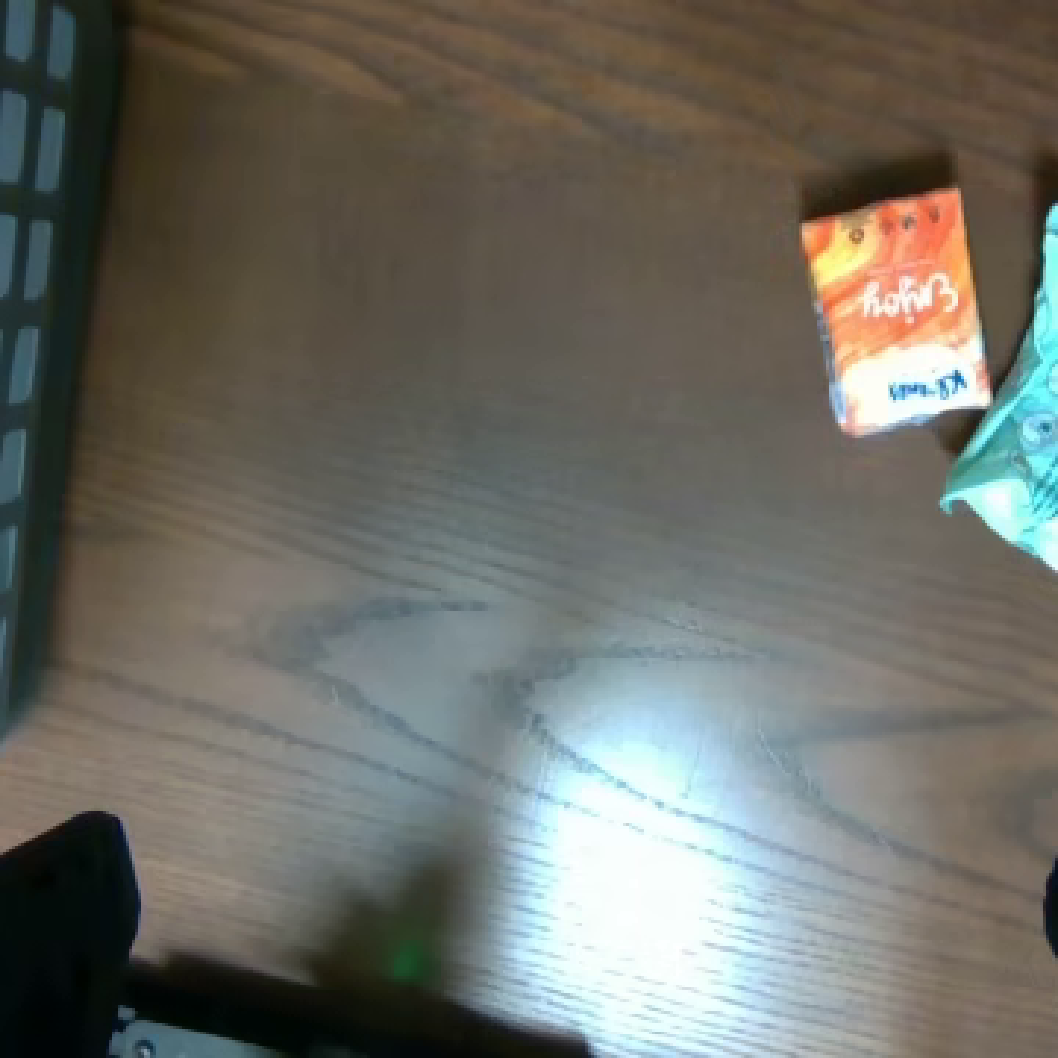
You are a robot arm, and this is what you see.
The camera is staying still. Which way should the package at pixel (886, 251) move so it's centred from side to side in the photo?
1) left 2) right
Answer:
1
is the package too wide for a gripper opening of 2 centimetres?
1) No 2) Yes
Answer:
2
